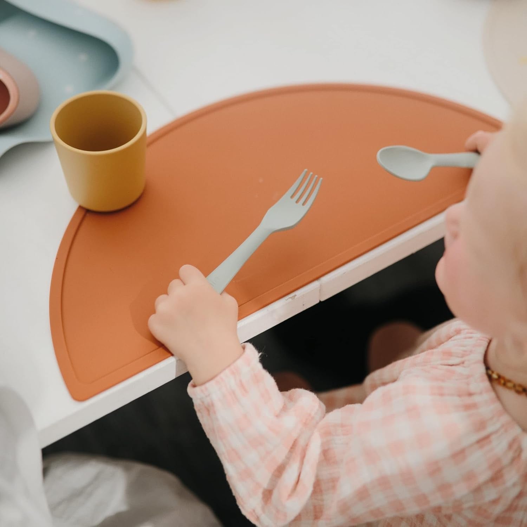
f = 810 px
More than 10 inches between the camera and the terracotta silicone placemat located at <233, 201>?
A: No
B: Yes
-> B
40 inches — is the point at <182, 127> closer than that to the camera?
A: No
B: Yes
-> B
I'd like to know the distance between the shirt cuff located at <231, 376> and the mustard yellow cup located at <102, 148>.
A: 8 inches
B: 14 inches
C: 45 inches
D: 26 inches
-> A
